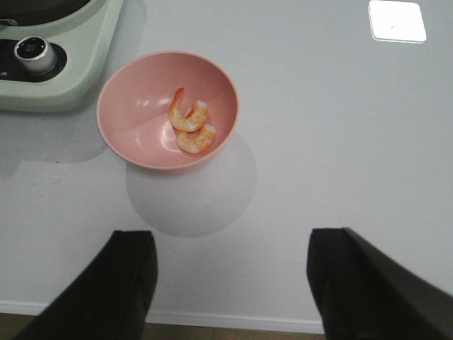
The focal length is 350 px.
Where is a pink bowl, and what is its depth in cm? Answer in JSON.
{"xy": [136, 97], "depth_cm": 36.7}
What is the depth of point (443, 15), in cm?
47.5
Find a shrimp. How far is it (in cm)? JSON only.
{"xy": [192, 144], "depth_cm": 36.2}
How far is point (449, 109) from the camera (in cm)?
40.8
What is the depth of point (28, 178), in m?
0.362
